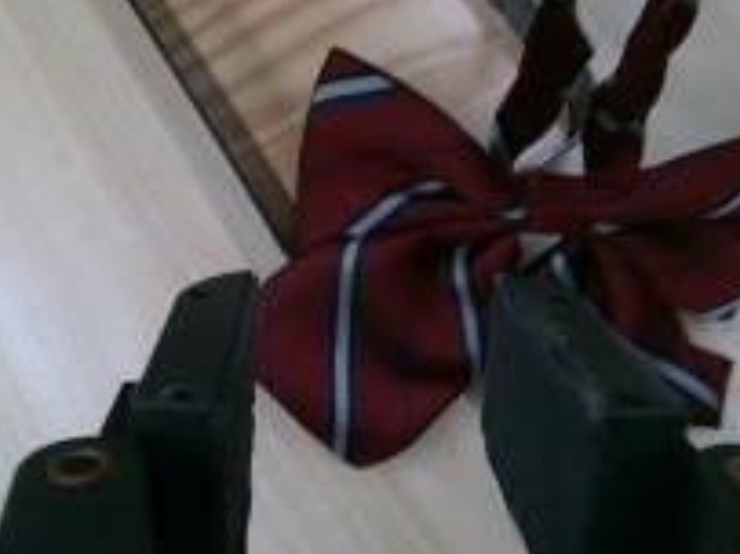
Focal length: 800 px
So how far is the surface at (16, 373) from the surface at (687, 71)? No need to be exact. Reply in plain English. In the real scene, the surface at (16, 373) and the surface at (687, 71) are separated by 9 inches, point to point.
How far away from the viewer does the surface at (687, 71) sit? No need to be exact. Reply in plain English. The depth of the surface at (687, 71) is 10 inches.
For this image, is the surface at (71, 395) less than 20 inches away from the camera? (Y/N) Y.
